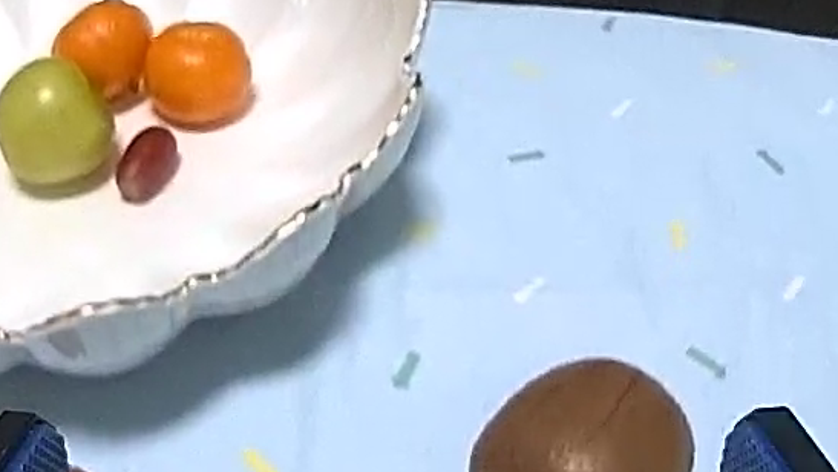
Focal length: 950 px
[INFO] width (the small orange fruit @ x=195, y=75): 4.4 centimeters
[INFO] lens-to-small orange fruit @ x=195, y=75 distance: 36.7 centimeters
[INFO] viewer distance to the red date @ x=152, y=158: 34.7 centimeters
